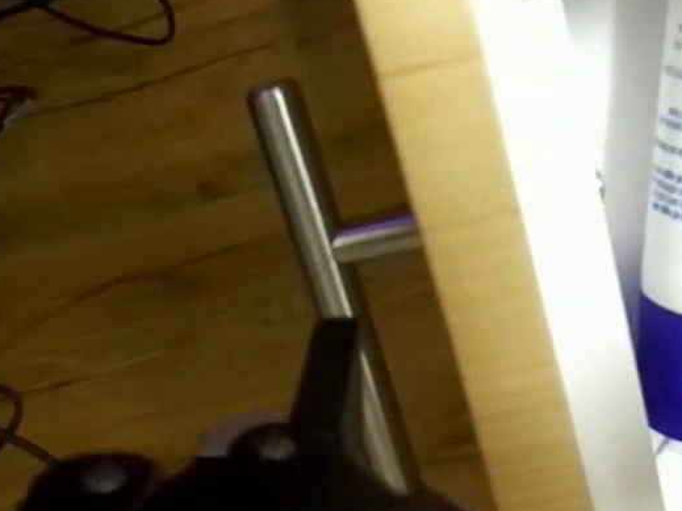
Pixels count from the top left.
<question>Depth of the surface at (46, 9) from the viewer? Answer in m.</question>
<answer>0.937 m</answer>
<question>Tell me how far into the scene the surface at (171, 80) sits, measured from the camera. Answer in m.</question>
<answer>0.949 m</answer>
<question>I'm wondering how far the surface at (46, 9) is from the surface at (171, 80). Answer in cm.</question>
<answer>12.9 cm</answer>
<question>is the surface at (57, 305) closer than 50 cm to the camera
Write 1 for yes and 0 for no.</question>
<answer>0</answer>
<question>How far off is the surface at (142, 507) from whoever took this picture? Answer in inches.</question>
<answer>4.2 in</answer>
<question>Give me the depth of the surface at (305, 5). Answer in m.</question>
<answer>0.913 m</answer>
